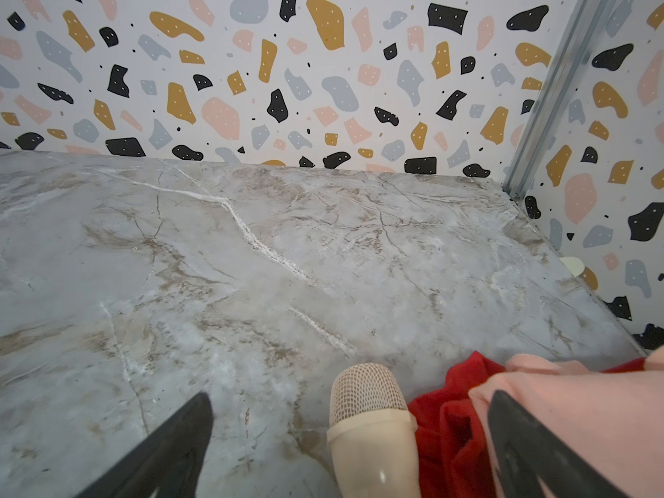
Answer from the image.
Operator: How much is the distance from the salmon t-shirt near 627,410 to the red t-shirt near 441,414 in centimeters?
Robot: 8.6 cm
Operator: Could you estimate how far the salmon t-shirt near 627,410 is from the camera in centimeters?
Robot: I'd estimate 12.5 cm.
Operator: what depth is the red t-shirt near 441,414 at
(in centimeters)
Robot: Roughly 15.1 cm.
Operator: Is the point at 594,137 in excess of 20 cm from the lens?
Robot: yes
